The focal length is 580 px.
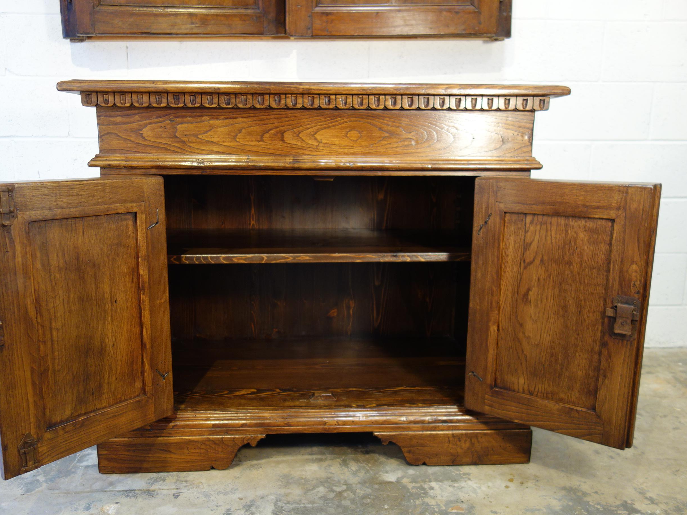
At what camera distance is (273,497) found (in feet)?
5.07

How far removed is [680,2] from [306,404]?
2.23m

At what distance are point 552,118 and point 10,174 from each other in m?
2.29

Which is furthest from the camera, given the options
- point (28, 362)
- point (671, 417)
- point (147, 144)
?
point (671, 417)

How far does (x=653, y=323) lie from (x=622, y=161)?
77 centimetres

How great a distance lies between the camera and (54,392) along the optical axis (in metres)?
1.38

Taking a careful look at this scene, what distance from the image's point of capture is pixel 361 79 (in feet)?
7.94

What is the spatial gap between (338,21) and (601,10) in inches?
43.1

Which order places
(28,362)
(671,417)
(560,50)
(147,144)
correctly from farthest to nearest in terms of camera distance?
(560,50), (671,417), (147,144), (28,362)

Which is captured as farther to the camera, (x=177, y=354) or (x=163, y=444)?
(x=177, y=354)

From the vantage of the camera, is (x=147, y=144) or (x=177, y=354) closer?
(x=147, y=144)

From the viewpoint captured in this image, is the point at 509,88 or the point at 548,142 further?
the point at 548,142

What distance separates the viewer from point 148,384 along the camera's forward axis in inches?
62.2

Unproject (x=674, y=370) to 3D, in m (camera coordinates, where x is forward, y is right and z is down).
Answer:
(2.49, 1.39, 0.48)

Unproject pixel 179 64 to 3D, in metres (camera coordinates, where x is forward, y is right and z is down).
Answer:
(2.35, -0.66, -0.78)

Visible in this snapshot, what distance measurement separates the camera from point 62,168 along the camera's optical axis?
2.42 metres

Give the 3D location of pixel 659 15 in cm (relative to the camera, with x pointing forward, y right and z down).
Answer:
(244, 131, -100)

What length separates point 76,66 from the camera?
92.0 inches

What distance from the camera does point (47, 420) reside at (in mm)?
1371

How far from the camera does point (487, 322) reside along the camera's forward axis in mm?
1617

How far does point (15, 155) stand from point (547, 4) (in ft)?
7.45

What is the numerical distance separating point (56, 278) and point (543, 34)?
2076 mm

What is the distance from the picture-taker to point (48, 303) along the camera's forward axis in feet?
4.42
